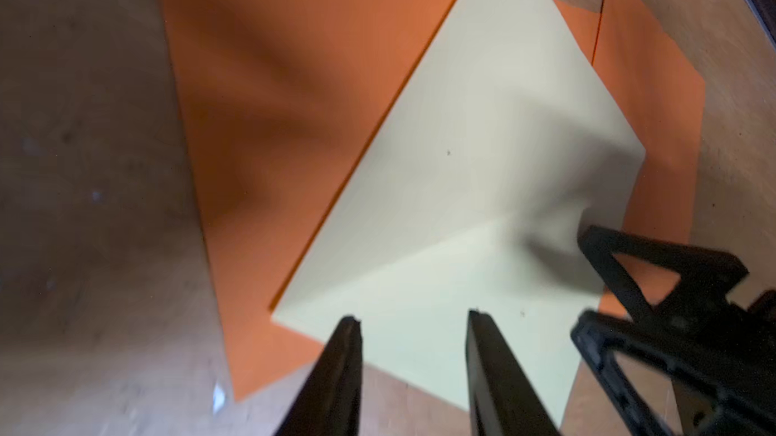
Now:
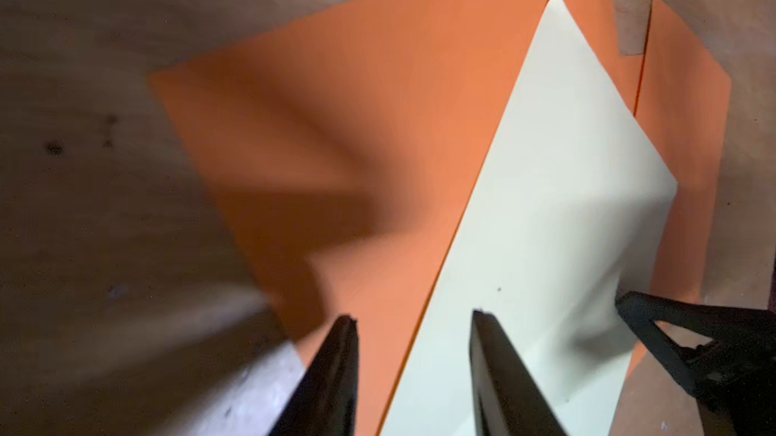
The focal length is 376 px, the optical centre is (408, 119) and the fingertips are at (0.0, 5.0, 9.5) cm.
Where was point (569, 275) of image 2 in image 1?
[522, 174]
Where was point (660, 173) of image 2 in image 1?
[623, 126]
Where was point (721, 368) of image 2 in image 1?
[683, 310]
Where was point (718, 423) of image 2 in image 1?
[680, 362]
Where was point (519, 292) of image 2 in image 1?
[469, 162]
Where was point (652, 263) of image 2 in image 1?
[621, 216]
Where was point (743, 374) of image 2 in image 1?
[706, 318]
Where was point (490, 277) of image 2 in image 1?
[440, 137]
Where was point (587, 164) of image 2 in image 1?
[538, 70]
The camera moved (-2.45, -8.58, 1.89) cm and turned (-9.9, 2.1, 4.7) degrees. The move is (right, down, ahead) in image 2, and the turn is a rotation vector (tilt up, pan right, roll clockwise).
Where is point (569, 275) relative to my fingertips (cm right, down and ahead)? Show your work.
Match in image 1: (522, 174)
Lens distortion: small
Corrected for the turn = (522, 174) rotated by (9.9, -2.1, -4.7) degrees = (508, 100)
Shift in y = 100 − 275 = -175 px
Pixels from centre = 100 − 119 = -19 px
Depth = (focal length × move down − pixels from centre × move ahead) ÷ shift = (376 × (-8.58) − (-19) × 1.89) ÷ (-175) = (-3226.08 − (-35.91)) ÷ (-175) = -3190.17 ÷ (-175) = 18.2 cm
Right of the camera ≈ 7.8 cm
Down from the camera ≈ 7.1 cm
From the fingertips = (right, down, depth) − fingertips = (7.8, 7.1, 18.2) − (0.0, 5.0, 9.5) = (7.8, 2.1, 8.7) cm
If I closed now, would that point be between the fingertips? no
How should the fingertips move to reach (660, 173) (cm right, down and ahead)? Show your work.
Match in image 1: (623, 126)
Lens distortion: small
Corrected for the turn = (623, 126) rotated by (9.9, -2.1, -4.7) degrees = (605, 44)
Shift in y = 44 − 173 = -129 px
Pixels from centre = 44 − 119 = -75 px
Depth = (focal length × move down − pixels from centre × move ahead) ÷ shift = (376 × (-8.58) − (-75) × 1.89) ÷ (-129) = (-3226.08 − (-141.75)) ÷ (-129) = -3084.33 ÷ (-129) = 23.9 cm
Right of the camera ≈ 16.0 cm
Down from the camera ≈ 3.2 cm
From the fingertips = (right, down, depth) − fingertips = (16.0, 3.2, 23.9) − (0.0, 5.0, 9.5) = (16.0, -1.8, 14.4) cm
If I closed now, would that point be between the fingertips? no
